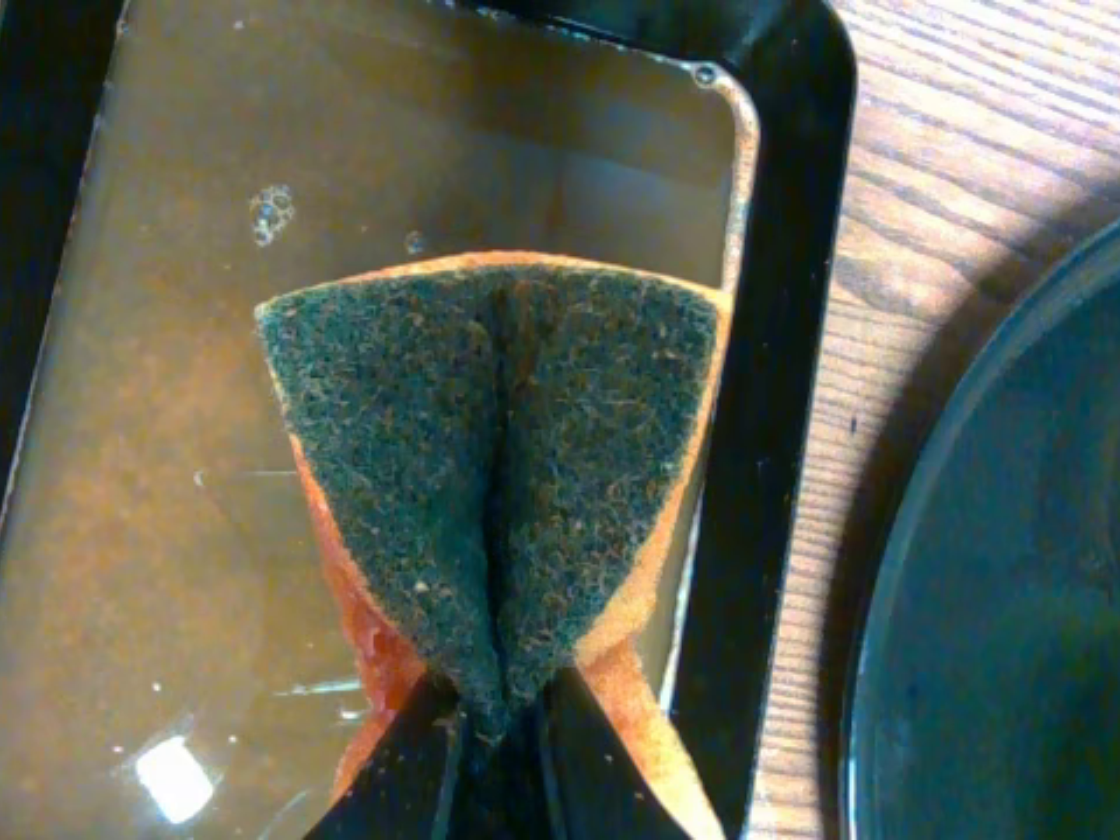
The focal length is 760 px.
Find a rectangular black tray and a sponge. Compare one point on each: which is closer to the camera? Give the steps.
Rectangular black tray: at (775, 38), depth ≈ 18.9 cm
Sponge: at (495, 376), depth ≈ 9.1 cm
Comparison: 9.1 < 18.9
Answer: sponge
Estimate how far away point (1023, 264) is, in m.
0.234
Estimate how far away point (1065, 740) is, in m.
0.224
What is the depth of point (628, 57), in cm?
20.8
